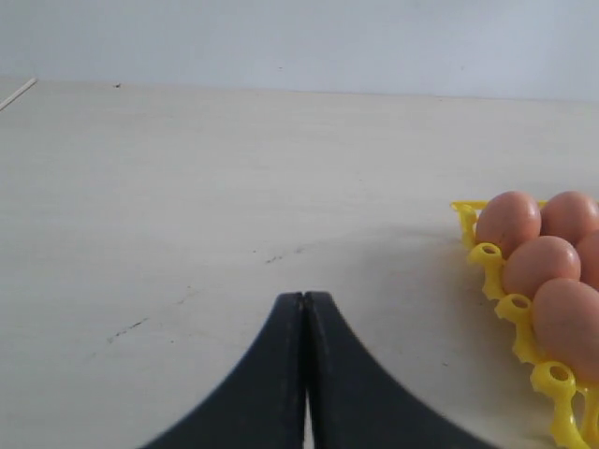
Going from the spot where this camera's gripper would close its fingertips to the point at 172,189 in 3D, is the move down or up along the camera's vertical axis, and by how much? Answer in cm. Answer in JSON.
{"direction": "up", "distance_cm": 4.6}

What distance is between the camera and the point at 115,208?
417 millimetres

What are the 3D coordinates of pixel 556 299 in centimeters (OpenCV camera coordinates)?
(14.3, 5.3, 25.8)

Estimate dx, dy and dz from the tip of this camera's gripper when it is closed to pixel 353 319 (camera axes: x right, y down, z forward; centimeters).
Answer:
(3.4, 4.2, 17.7)

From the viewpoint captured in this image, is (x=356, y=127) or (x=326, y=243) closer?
(x=326, y=243)

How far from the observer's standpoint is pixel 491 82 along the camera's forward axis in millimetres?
664

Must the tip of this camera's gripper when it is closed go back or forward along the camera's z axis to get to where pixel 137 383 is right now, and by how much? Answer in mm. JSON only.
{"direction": "forward", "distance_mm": 159}

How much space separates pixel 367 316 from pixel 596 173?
0.364 metres

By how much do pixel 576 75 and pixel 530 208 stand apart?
17.93 inches

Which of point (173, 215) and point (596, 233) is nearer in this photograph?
point (596, 233)

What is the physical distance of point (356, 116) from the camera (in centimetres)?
60.4

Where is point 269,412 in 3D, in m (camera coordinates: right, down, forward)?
(-0.004, 0.030, 0.067)

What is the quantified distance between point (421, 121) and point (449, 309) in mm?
327

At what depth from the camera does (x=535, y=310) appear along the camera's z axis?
269mm

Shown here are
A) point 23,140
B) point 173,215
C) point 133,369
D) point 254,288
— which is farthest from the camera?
point 23,140

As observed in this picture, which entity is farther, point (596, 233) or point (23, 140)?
point (23, 140)

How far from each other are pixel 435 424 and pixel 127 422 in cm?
24.3

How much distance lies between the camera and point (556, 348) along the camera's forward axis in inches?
9.94

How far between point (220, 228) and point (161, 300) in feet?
0.292

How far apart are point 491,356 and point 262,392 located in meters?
0.274

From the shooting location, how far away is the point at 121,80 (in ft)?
2.146

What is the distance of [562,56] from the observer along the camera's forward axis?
64.4 cm

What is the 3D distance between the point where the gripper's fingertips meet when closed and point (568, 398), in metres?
0.192

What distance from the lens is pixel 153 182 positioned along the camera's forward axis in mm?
453

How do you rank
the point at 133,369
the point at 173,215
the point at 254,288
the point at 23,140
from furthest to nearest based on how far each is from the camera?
the point at 23,140 → the point at 173,215 → the point at 254,288 → the point at 133,369

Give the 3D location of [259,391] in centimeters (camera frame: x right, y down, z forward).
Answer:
(-0.6, 3.0, 7.3)

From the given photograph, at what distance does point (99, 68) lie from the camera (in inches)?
25.35
